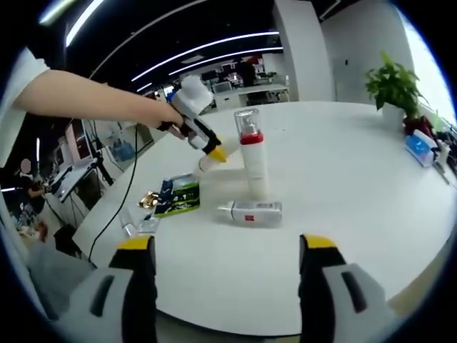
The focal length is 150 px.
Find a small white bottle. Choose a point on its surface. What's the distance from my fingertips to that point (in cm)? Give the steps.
Where the fingertips would meet: at (239, 231), depth ≈ 12.8 cm
Small white bottle: at (248, 125), depth ≈ 22.0 cm
Forward = object depth - fingertip depth = 22.0 - 12.8 = 9.2 cm
Right of the fingertips ≈ 2.1 cm
Down from the fingertips ≈ -12.4 cm
Straight-line distance = sqrt(forward^2 + right^2 + down^2) = sqrt(9.2^2 + 2.1^2 + (-12.4)^2) = 15.6 cm
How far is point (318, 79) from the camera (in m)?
1.906
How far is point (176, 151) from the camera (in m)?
0.619
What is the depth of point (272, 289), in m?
0.143
